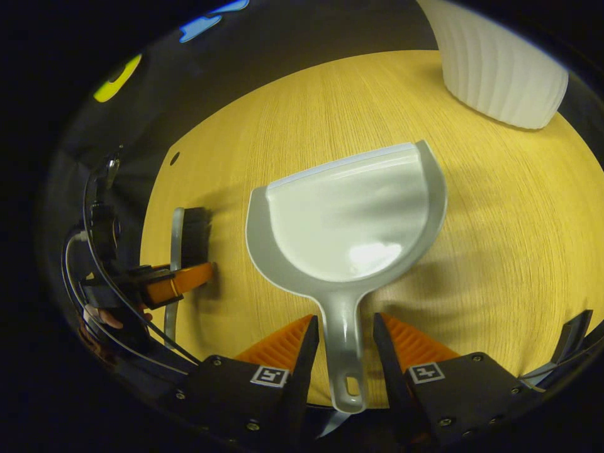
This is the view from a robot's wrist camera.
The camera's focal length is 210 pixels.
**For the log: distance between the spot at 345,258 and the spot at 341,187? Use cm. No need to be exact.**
7 centimetres

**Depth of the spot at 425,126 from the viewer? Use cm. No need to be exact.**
17 centimetres

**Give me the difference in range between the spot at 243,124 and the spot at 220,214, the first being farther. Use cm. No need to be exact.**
5 centimetres

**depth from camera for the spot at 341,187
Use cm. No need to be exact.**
18 centimetres

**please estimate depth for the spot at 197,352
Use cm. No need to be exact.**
23 centimetres

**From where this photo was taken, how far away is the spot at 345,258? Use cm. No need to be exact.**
16 centimetres

